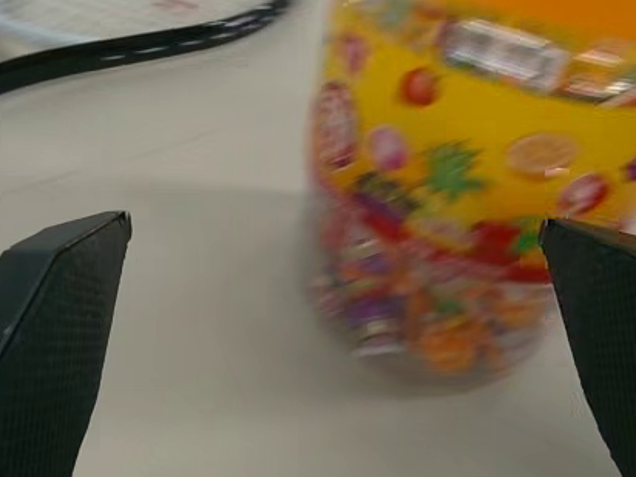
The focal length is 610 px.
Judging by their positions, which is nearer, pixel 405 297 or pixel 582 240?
pixel 582 240

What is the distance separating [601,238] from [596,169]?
0.332 feet

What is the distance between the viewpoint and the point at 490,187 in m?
0.19

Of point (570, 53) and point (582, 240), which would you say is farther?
point (570, 53)

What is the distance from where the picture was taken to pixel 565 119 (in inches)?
6.66

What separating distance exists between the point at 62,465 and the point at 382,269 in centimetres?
17.1

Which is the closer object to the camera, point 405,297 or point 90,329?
point 90,329

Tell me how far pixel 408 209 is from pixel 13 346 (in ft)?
0.52

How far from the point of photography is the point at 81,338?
0.08 m

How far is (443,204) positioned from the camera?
0.20m

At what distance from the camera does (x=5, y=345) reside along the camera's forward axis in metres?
0.06

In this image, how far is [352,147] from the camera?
0.21 m

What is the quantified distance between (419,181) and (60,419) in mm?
147

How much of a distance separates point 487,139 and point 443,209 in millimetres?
30

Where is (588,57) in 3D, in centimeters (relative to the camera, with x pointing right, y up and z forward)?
(7.1, 4.8, 15.9)

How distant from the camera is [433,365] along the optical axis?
25.3 cm

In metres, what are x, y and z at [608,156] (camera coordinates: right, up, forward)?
(0.084, 0.024, 0.177)

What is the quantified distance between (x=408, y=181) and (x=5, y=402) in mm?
157

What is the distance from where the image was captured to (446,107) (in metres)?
0.18

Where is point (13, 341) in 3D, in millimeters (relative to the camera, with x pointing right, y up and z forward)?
(-32, -11, 62)

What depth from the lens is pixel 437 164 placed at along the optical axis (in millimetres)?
191

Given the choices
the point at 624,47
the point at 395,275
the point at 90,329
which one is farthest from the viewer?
the point at 395,275

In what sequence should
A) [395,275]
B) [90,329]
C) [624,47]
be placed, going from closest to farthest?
1. [90,329]
2. [624,47]
3. [395,275]
